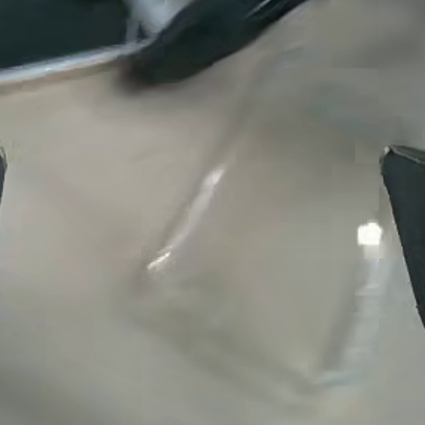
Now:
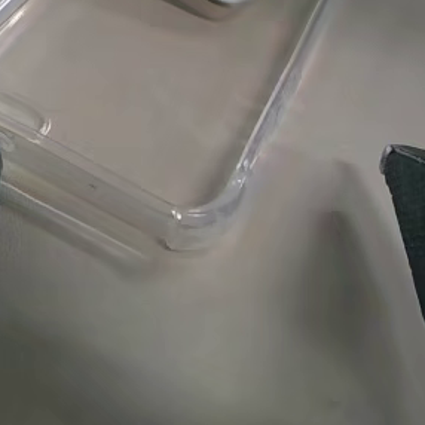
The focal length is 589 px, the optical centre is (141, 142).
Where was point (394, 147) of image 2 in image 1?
on the gripper
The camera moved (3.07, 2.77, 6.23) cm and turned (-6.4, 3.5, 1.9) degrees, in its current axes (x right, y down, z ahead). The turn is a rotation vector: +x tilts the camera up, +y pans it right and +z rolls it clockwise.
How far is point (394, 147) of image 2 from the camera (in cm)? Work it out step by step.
In image 1: it moves with the camera, so can't triangulate
Depth by eye ≈ 9.9 cm
